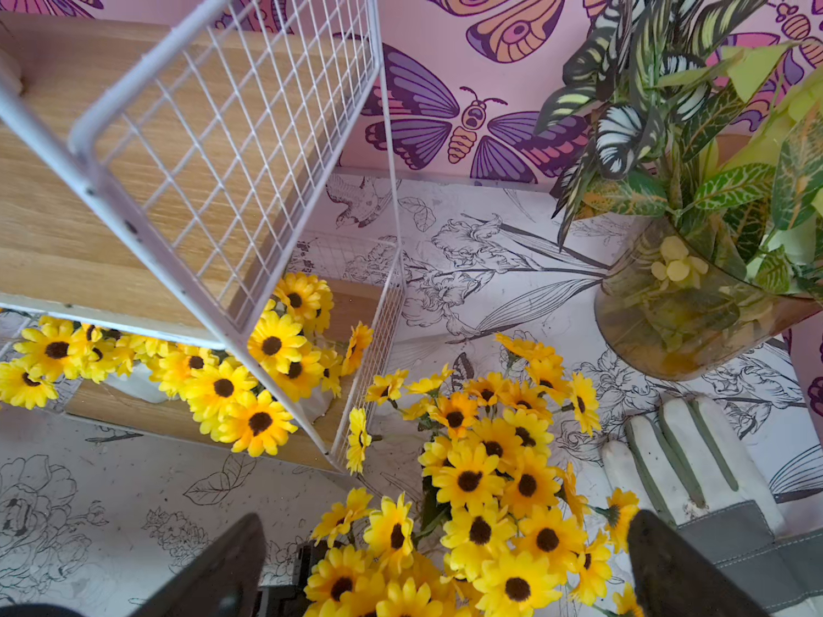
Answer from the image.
(1) Need the left-right offset of the amber vase wrt the fingertips.
Solution: 8.1 inches right
(2) Would a 17 inches advance of the TCP along its approach vector fall short of the amber vase?
Solution: No
